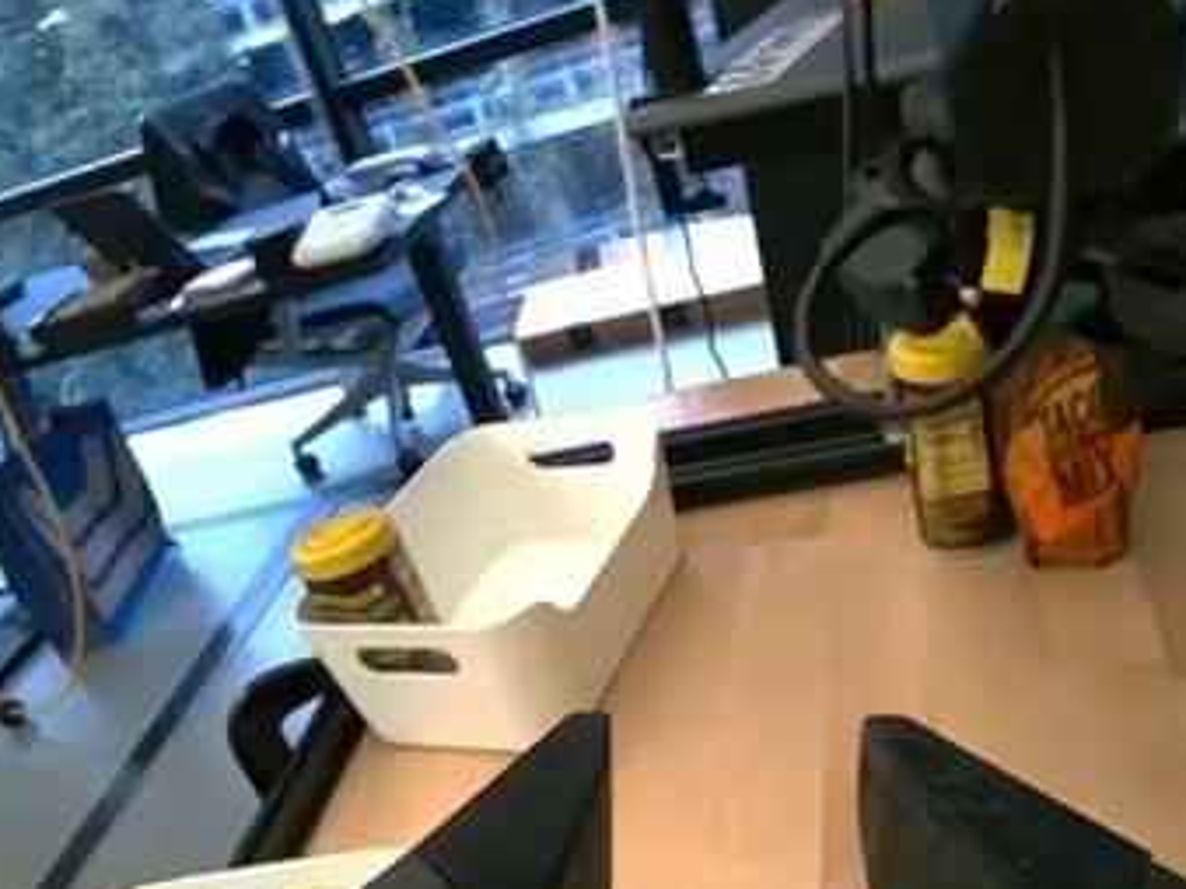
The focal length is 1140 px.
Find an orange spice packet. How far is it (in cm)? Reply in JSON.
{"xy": [1079, 449], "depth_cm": 49.8}
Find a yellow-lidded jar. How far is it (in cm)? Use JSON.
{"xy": [348, 579], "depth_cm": 52.2}
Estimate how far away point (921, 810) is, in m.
0.085
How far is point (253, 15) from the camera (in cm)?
324.8
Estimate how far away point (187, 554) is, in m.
3.038
